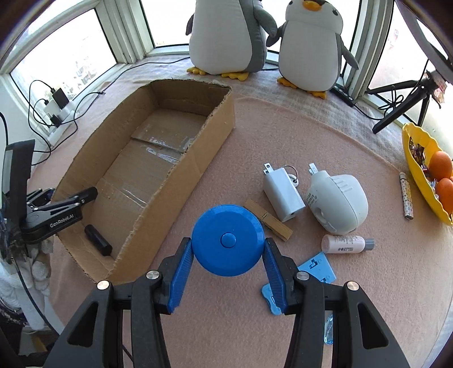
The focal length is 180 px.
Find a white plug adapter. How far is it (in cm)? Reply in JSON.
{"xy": [279, 187], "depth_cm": 16.3}
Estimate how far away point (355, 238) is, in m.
0.150
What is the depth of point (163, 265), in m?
0.086
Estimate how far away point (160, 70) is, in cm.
37.0
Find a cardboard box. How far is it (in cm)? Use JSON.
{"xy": [150, 152], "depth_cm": 23.2}
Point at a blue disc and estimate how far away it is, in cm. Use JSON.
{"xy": [227, 235], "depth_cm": 10.9}
